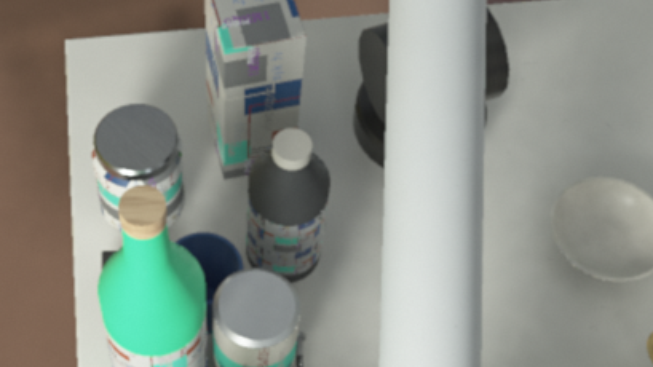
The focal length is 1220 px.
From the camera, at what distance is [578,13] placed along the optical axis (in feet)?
4.09

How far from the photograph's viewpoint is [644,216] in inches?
43.91

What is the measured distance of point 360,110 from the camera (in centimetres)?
112.7

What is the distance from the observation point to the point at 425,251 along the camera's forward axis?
33.39 inches

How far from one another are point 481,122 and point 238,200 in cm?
30.1

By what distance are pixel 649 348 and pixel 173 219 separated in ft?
1.34

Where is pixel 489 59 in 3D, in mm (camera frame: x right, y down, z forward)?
(135, -104, 1046)

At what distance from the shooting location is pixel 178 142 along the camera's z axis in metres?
1.01

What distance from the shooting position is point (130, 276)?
0.81 metres

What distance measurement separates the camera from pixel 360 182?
1.13 metres

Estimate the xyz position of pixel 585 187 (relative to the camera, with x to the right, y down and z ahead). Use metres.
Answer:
(0.227, 0.003, 1.118)

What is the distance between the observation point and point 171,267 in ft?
2.66

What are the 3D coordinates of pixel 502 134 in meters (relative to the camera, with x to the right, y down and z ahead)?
(0.162, -0.046, 1.166)

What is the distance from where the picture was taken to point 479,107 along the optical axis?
2.893 feet
